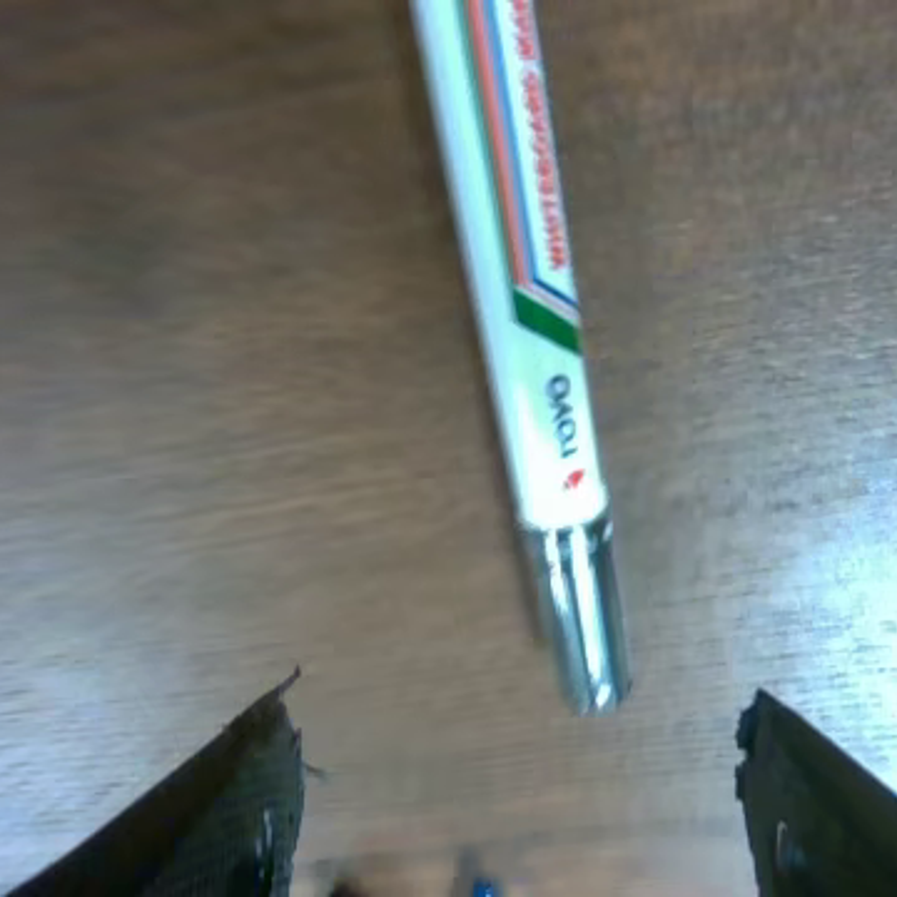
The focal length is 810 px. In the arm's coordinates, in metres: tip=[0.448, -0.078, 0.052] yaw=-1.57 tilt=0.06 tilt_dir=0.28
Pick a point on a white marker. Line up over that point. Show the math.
White marker: pixel (569, 561)
Where the gripper would land: (531, 547)
Gap right in the image ≈ 0.006 m
Gap up in the image ≈ -0.002 m
Image right, in the arm's axes = (cos(yaw), sin(yaw)) = (cos(-1.57), sin(-1.57)) = (0.001, -1.000)
Image up, in the arm's axes = (-sin(yaw), cos(yaw)) = (1.000, 0.001)
Move = gap right × image right + gap up × image up = 0.006 × (0.001, -1.000) + (-0.002) × (1.000, 0.001) = (-0.002, -0.006) m
Goal = tip + move = (0.448, -0.078) + (-0.002, -0.006) = (0.446, -0.084) m
Distance to move = √((-0.002)² + (-0.006)²) = 0.006 m
Already lined up (within 0.02 m)? 0.006 < 0.02, so yes
